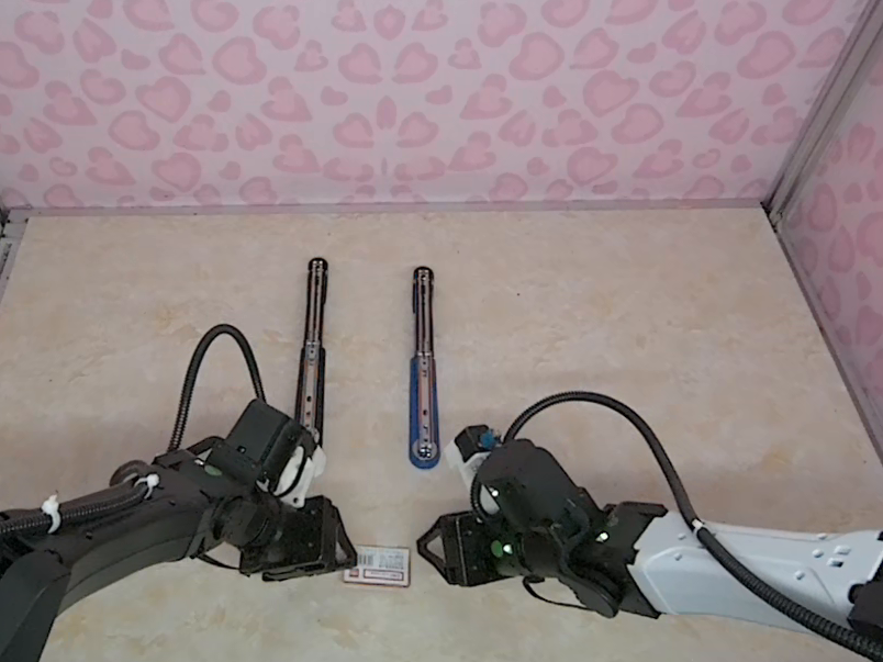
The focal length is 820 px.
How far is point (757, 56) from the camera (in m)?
1.076
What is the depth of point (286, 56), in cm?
106.3
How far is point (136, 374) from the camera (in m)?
1.045
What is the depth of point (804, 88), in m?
1.118
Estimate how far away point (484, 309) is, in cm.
111.2
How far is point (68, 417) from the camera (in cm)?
101.1
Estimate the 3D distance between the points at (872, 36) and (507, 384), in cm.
62.7
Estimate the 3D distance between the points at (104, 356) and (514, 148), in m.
0.637
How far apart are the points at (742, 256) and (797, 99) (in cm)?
22.7
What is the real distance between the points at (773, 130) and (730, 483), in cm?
52.4
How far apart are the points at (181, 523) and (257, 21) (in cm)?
65.5
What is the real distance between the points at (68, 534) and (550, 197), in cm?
93.6
